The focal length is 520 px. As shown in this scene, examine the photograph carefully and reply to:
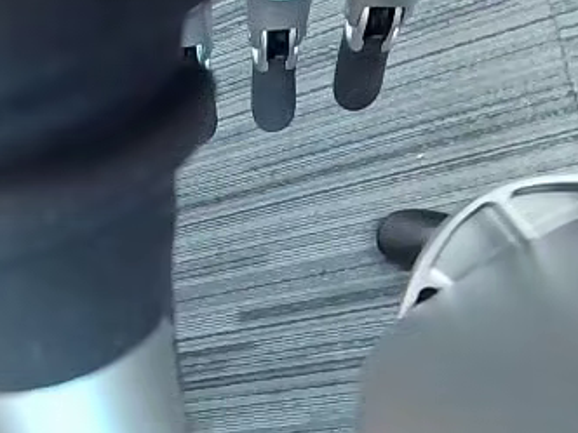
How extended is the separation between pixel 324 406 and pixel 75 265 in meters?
0.592

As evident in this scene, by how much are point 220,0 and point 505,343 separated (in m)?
0.542

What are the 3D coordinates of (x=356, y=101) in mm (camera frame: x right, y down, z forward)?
(25, -46, 220)

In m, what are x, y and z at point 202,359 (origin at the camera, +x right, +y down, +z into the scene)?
(-0.104, 0.172, 0.625)

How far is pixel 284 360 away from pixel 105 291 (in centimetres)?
58.0

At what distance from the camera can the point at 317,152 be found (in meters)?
0.615

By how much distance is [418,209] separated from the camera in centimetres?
59.4

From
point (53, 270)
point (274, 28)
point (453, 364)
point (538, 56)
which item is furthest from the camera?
point (538, 56)

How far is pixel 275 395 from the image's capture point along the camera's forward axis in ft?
2.004

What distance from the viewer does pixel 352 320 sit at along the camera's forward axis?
0.602m

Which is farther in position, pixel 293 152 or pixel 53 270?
pixel 293 152

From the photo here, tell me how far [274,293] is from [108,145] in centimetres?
57.5

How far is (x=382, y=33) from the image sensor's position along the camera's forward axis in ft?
0.583

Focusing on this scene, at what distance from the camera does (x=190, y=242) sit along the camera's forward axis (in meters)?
0.633

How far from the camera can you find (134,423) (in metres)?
0.062

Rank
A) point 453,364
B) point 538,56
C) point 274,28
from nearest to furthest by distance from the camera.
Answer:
point 274,28 < point 453,364 < point 538,56

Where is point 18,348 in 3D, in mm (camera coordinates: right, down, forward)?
(-30, 15, 54)

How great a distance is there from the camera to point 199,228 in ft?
2.071

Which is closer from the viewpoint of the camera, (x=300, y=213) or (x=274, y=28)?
(x=274, y=28)

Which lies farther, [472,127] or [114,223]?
[472,127]

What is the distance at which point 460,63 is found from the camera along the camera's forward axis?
0.595 m

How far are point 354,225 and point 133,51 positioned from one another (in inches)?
22.16

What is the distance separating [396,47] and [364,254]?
0.226 m
